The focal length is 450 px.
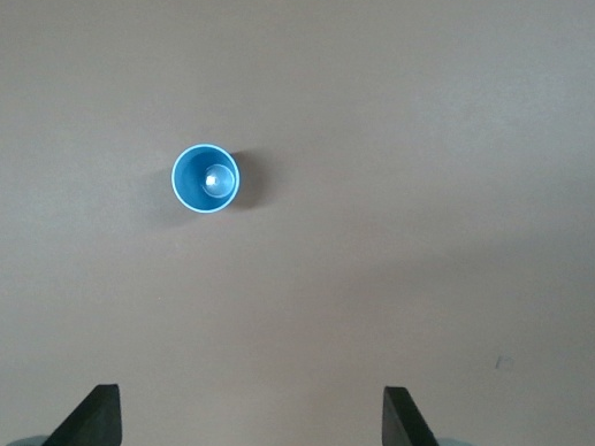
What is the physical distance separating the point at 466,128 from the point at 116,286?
532 millimetres

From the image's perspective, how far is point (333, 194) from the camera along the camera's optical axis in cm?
62.0

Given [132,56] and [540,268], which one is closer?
[132,56]

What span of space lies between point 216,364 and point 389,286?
0.271 metres

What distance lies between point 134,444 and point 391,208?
1.663 feet

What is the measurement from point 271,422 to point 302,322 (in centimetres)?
15.8

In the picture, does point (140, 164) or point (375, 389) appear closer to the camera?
point (140, 164)

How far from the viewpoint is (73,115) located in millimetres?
594

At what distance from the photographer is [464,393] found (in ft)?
2.130

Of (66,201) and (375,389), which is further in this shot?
(375,389)

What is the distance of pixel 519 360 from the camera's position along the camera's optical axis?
0.650 m

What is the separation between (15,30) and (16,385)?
49.2 cm

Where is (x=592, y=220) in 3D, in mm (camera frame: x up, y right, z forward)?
(3, 415, 642)

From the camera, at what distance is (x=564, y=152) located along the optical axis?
632mm

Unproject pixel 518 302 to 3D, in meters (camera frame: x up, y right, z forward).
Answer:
(-0.115, 0.316, 0.644)

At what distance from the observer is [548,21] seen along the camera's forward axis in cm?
62.0

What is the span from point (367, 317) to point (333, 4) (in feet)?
1.408

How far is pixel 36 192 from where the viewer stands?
0.598m

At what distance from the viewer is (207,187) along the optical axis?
602 millimetres

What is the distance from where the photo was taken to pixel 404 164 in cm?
62.2

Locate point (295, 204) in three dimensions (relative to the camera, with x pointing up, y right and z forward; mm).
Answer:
(25, -4, 618)
